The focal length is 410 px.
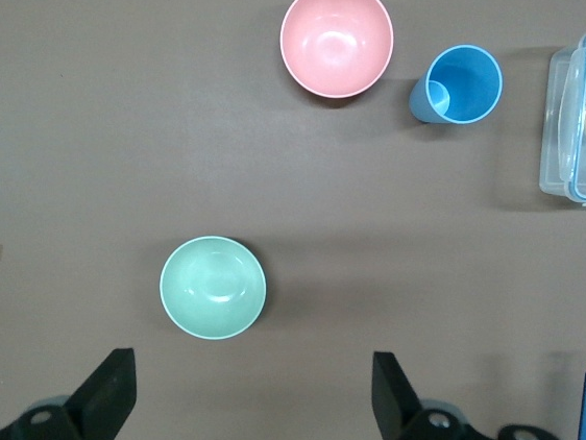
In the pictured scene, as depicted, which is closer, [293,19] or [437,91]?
[293,19]

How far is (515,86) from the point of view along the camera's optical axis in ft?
1.771

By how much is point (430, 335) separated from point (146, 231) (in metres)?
0.425

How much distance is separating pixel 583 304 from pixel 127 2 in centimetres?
75.1

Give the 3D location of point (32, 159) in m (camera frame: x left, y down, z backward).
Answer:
(0.355, -0.083, -0.537)

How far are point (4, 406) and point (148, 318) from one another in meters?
0.253

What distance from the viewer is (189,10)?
1.701ft

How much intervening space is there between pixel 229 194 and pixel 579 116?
1.426 feet

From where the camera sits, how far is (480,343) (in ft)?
1.911

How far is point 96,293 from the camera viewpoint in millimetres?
563

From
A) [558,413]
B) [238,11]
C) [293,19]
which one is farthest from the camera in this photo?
[558,413]

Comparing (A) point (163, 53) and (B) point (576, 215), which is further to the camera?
(B) point (576, 215)

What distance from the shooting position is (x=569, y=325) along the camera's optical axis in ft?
1.909

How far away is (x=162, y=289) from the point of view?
51.1 centimetres

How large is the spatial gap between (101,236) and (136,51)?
0.833ft

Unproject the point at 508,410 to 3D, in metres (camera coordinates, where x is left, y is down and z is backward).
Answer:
(-0.314, 0.278, -0.596)

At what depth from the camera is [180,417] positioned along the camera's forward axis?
1.930 feet

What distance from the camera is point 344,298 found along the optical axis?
0.571m

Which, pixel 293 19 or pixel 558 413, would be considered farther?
pixel 558 413

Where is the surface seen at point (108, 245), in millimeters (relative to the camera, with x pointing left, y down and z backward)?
(256, 35, -555)

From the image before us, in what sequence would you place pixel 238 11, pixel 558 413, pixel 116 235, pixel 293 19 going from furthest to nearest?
pixel 558 413
pixel 116 235
pixel 238 11
pixel 293 19

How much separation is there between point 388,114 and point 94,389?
0.499 metres

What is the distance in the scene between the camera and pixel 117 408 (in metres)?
0.134
